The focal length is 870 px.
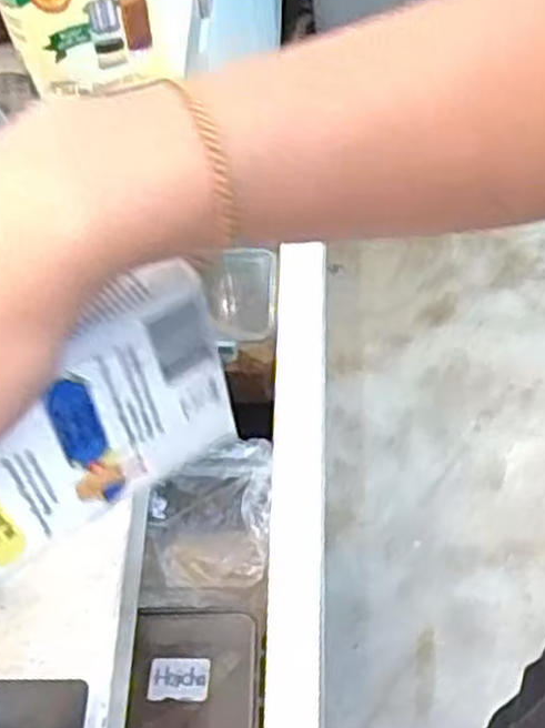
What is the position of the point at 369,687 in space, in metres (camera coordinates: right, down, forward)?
(0.135, 0.459, 1.161)

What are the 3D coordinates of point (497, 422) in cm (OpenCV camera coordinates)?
(37.3, 10.1, 141.5)

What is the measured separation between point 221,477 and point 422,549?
0.72 meters

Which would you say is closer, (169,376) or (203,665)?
(169,376)

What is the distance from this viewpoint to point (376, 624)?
1.22 m

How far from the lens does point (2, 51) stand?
0.74m

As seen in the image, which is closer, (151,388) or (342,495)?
(151,388)

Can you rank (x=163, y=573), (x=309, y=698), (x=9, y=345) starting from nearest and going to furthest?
(x=9, y=345)
(x=309, y=698)
(x=163, y=573)

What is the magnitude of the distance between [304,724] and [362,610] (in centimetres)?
73.7

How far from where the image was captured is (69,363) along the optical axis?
0.892 ft

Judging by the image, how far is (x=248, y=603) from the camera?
0.59 metres

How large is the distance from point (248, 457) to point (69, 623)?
0.693ft

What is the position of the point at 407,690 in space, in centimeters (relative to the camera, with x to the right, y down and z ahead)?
(19.0, 46.4, 115.7)

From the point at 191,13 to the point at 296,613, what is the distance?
0.54 m

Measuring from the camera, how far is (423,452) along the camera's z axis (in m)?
1.40

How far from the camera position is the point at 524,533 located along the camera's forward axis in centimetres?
128.6

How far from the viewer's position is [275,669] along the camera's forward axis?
0.55 metres

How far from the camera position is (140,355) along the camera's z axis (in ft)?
0.93

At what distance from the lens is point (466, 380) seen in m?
1.49

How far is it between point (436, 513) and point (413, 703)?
0.31 m

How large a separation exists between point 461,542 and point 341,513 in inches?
7.50

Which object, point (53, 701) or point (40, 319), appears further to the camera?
point (53, 701)

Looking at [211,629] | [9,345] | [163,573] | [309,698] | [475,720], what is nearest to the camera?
[9,345]
